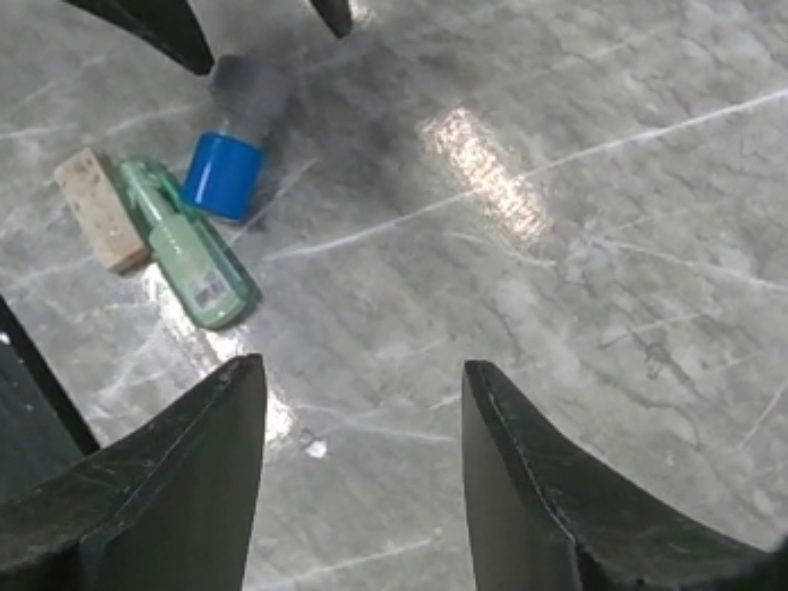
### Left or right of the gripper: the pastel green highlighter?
left

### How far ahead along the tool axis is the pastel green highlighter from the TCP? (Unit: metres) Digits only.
0.157

